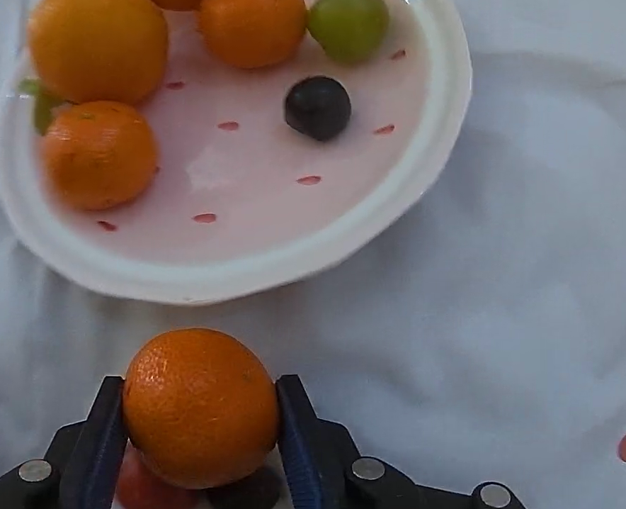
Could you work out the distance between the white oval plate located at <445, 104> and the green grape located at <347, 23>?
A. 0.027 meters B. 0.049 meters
B
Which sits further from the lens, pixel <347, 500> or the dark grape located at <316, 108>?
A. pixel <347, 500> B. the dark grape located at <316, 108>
B
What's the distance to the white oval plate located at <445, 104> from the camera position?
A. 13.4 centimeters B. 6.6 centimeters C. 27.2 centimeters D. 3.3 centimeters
A
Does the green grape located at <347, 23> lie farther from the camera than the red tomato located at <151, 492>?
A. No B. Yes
B
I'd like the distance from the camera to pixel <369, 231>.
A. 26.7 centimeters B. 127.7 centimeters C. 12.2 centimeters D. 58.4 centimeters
C
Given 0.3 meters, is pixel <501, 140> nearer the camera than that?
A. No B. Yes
B
